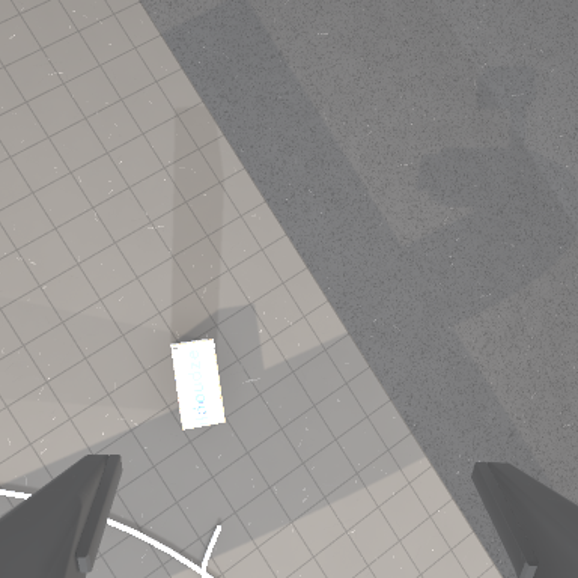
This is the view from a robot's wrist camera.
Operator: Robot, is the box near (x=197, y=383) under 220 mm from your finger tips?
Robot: No.
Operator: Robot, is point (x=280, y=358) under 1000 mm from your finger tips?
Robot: Yes.
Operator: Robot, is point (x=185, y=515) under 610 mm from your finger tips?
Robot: Yes.
